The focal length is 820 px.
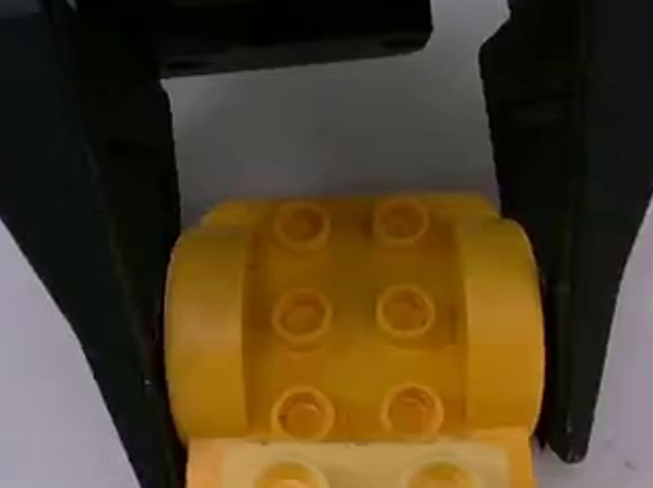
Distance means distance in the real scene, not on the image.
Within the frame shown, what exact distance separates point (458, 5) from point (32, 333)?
11.6 centimetres

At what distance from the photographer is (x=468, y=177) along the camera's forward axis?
16.5cm

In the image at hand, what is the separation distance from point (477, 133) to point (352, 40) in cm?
5.1

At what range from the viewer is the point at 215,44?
0.417ft

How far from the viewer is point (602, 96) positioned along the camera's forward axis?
9.8cm

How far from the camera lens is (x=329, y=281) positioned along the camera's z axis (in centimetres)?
11.2

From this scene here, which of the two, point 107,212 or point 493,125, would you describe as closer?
point 107,212

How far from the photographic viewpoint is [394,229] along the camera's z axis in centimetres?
11.5

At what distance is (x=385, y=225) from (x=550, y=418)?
44mm

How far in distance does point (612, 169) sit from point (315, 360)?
4.6 centimetres

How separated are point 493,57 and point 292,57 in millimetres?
34

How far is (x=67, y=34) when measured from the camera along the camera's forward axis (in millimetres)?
95

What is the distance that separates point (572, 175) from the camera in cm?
10.5

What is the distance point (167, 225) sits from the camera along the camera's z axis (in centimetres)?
12.9

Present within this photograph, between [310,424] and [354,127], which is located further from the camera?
[354,127]

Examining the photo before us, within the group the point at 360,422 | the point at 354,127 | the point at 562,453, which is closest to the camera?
the point at 360,422

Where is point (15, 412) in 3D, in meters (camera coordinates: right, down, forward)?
(-0.055, 0.030, 0.145)

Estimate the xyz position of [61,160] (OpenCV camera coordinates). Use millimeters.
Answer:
(-32, -10, 100)

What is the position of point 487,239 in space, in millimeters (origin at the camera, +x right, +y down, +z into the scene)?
(22, -1, 110)

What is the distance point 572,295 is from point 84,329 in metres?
0.068

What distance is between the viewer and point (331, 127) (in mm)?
173

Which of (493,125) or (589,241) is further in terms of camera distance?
(493,125)

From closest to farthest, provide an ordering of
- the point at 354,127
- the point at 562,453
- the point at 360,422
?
the point at 360,422
the point at 562,453
the point at 354,127
